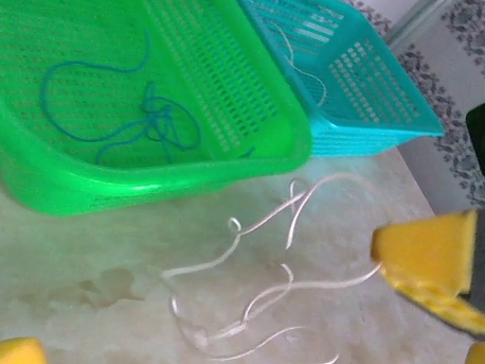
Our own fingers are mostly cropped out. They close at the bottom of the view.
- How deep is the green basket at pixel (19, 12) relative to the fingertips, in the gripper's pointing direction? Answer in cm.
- 32.9 centimetres more.
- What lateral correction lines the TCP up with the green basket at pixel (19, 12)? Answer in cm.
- Best guess: 20.6 centimetres to the left.
